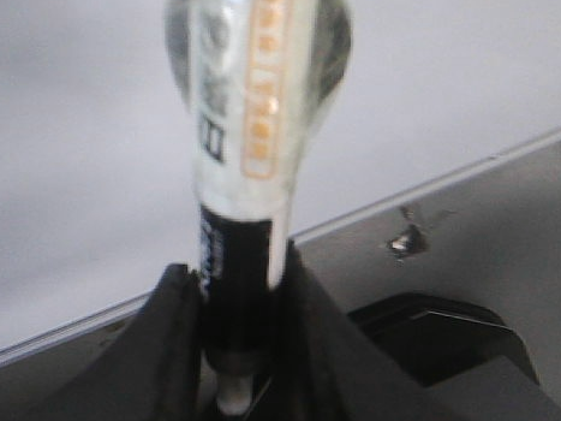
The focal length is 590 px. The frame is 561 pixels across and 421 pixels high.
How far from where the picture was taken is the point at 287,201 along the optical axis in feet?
0.306

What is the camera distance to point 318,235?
0.365m

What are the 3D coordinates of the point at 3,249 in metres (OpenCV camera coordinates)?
(-0.114, 0.016, 0.237)

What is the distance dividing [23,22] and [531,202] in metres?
1.139

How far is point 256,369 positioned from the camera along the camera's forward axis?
0.355ft

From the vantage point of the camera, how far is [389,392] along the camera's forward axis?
78 mm

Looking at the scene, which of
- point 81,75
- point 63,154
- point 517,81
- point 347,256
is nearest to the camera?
point 81,75

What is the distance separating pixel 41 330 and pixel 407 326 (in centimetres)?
74.7

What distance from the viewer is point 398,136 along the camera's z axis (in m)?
0.297

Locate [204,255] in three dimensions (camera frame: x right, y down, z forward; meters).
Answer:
(-0.013, 0.008, 0.099)

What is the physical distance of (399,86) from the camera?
0.849ft

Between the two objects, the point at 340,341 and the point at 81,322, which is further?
the point at 81,322

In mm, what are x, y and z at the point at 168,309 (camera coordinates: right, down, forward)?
(-19, 16, 98)

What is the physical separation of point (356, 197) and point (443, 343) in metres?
0.709

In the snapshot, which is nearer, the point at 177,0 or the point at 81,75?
the point at 177,0

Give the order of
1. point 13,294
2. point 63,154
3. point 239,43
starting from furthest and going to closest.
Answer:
point 13,294 > point 63,154 > point 239,43

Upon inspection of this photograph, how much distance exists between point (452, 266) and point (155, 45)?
1.016 m

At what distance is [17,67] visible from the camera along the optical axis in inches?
6.53

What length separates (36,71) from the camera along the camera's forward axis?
17.0 cm

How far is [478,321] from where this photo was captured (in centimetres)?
99.9

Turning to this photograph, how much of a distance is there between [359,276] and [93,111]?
0.923 meters

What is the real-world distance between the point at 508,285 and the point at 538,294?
63 millimetres

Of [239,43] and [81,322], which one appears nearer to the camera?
[239,43]
